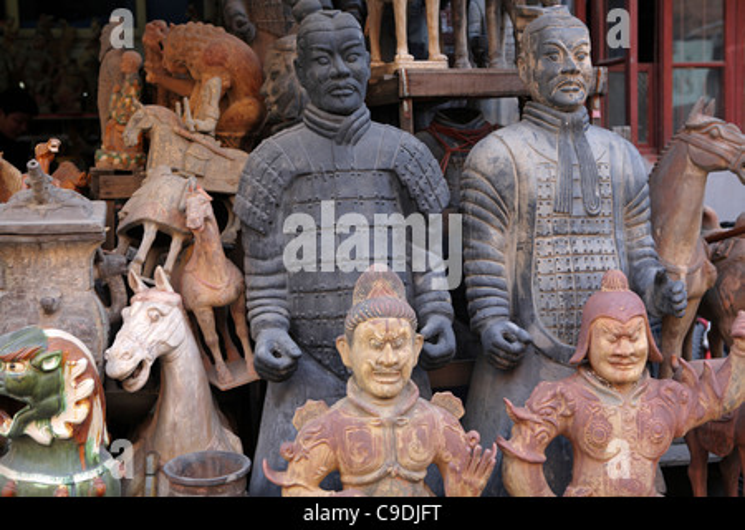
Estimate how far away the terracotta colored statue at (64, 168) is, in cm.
563.3
